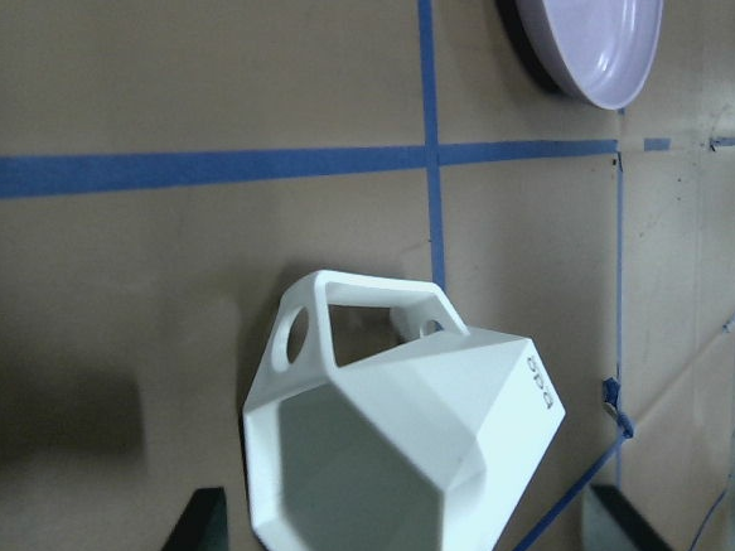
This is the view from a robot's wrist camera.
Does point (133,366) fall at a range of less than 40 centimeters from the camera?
Yes
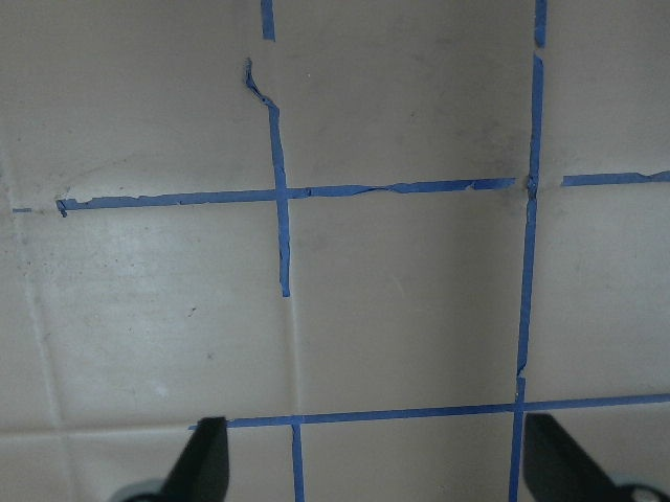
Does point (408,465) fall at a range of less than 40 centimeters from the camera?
No
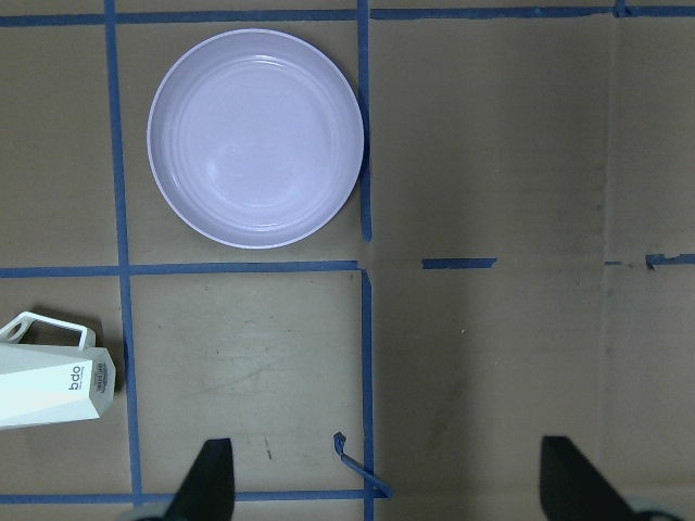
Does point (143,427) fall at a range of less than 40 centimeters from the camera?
No
